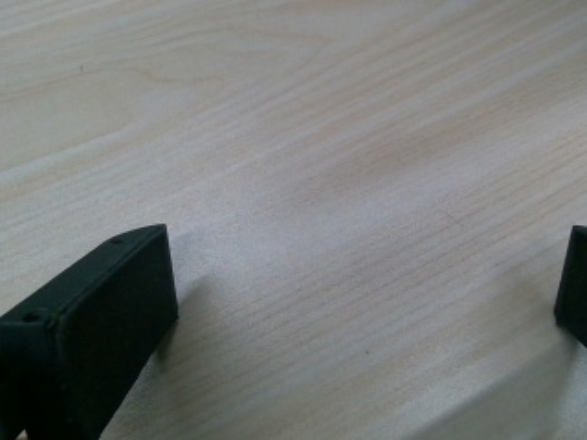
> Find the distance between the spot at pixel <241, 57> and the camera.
0.138 meters
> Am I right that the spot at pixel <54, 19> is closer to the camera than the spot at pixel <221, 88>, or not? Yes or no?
no
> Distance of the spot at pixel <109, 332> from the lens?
0.066 meters
